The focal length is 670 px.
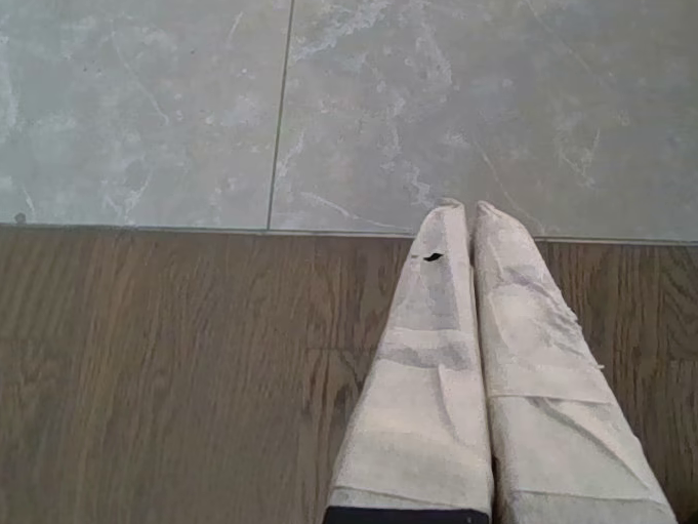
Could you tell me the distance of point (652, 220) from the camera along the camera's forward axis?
0.74 metres

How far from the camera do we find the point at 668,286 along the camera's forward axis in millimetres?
714

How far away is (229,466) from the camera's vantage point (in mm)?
682

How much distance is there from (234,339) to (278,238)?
0.12m

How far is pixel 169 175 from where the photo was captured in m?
0.80

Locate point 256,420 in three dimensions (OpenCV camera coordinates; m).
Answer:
(-0.094, 0.164, 0.696)

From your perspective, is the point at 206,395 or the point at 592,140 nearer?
the point at 206,395

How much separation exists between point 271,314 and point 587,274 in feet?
1.16

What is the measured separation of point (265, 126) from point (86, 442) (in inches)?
15.88

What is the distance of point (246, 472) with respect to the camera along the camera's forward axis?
679 mm

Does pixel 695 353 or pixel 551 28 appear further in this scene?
pixel 551 28

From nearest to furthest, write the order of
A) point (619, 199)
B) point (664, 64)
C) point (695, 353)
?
point (695, 353) < point (619, 199) < point (664, 64)

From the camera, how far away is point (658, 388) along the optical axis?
0.68 metres

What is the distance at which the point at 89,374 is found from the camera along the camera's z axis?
0.72 m

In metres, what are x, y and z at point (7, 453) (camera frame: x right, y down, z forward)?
(-0.346, 0.195, 0.706)

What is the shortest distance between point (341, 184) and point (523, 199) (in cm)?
21.3

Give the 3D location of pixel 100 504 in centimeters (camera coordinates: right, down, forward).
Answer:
(-24.4, 24.0, 68.0)

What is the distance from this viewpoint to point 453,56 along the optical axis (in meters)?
0.83

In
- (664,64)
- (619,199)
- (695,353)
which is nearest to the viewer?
(695,353)

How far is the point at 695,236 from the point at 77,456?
709 mm

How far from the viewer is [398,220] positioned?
2.509 feet
